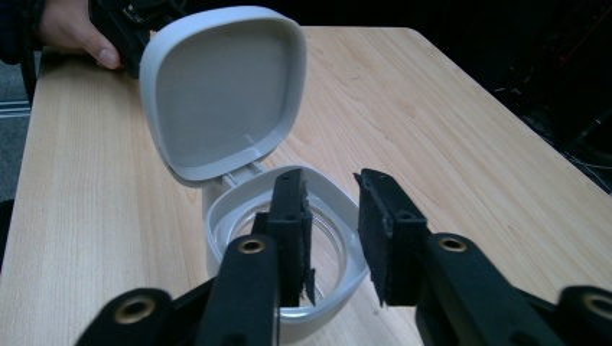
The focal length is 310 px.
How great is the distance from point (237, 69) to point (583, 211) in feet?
1.385

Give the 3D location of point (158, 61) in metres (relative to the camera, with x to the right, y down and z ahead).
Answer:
(-0.046, -0.035, 0.097)

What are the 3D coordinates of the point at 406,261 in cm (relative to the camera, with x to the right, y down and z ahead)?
(2.5, 2.2, 7.7)

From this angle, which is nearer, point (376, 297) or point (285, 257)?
point (285, 257)

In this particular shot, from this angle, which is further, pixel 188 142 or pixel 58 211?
pixel 58 211

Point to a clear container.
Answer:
(328,258)

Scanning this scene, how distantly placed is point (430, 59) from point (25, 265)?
0.583 meters

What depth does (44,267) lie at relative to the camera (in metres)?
0.212

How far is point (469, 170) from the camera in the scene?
0.366m

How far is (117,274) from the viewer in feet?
0.715

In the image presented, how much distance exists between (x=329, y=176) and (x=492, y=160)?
22.1 centimetres

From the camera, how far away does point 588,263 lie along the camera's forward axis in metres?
0.309

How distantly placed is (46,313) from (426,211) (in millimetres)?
310

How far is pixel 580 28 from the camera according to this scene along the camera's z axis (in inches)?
56.68

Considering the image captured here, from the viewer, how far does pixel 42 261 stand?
0.702ft

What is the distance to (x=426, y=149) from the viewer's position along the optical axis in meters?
0.377

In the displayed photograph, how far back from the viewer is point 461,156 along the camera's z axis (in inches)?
14.99

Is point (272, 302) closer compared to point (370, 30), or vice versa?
point (272, 302)
